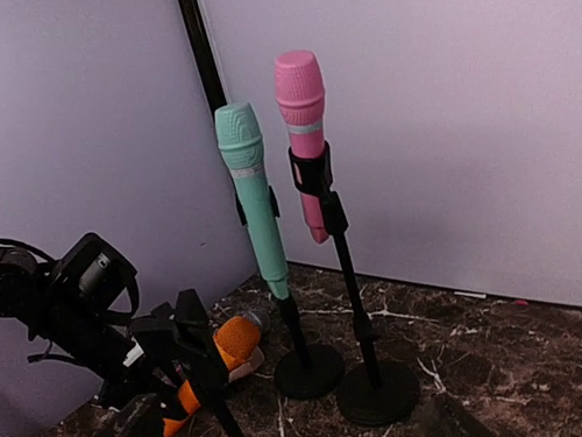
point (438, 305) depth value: 64.2 centimeters
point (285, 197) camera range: 87.8 centimeters
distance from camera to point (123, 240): 73.4 centimeters
